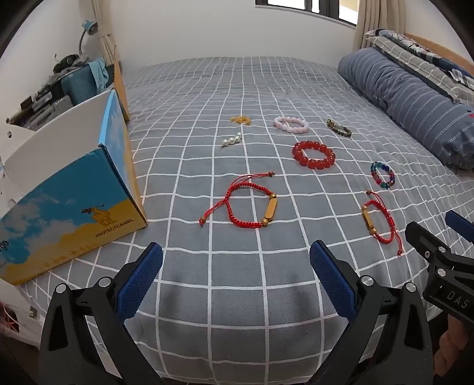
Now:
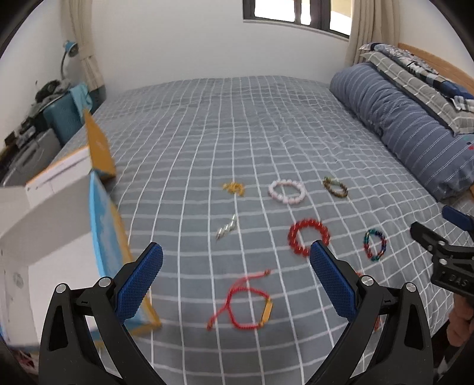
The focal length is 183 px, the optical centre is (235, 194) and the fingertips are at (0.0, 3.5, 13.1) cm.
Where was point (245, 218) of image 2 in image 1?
[250, 136]
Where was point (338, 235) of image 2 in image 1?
[343, 159]
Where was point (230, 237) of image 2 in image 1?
[234, 147]
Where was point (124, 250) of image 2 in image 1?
[128, 162]
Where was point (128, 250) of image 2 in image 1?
[132, 162]
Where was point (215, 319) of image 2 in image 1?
[210, 212]
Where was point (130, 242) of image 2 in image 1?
[135, 156]
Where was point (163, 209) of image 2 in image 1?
[172, 133]
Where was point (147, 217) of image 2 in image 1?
[156, 138]
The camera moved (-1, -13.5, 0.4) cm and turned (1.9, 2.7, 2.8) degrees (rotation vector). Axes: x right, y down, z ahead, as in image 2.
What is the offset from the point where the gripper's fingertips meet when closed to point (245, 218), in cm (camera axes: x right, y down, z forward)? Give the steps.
Match in image 1: (250, 136)
Lens distortion: small
Corrected for the turn = (250, 136) rotated by (-1.9, -2.7, -2.8) degrees = (239, 142)
Parallax in y = 142 - 218 = -76 px
Pixels from centre = 142 - 194 = -52 px
Depth = (focal length · move down - pixels from centre · move ahead) / parallax = (183 · (-13.5) - (-52) · 0.4) / (-76) = (-2470.5 - (-20.8)) / (-76) = -2449.7 / (-76) = 32.2 cm
Right of the camera = (x - centre x) · depth / focal length = (245 - 235) · 32.2 / 183 = 1.8 cm
Down from the camera = (y - centre y) · depth / focal length = (218 - 194) · 32.2 / 183 = 4.2 cm
Offset = (right, down, depth) - fingertips = (1.8, 4.2, 32.2) - (0.0, 3.5, 13.1) = (1.8, 0.7, 19.1) cm
Between the fingers? no
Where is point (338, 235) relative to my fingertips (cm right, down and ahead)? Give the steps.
Match in image 1: (343, 159)
Lens distortion: too large to triangulate
Depth ≈ 28.2 cm
Right of the camera ≈ 18.3 cm
Down from the camera ≈ 7.4 cm
Offset = (right, down, depth) - fingertips = (18.3, 7.4, 28.2) - (0.0, 3.5, 13.1) = (18.3, 3.9, 15.1) cm
Between the fingers? no
